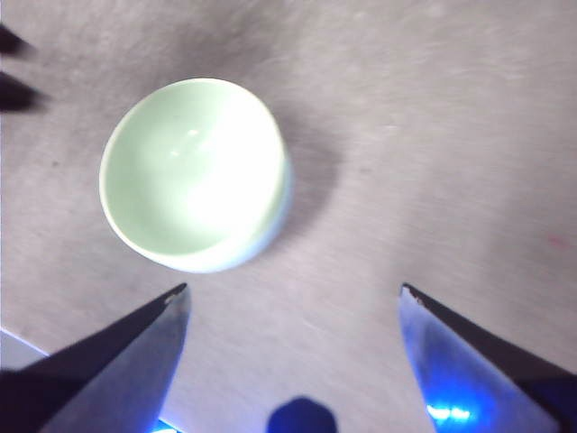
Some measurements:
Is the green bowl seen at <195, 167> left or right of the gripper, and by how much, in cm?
8.9 cm left
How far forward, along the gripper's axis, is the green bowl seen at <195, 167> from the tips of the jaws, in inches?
~9.4 in
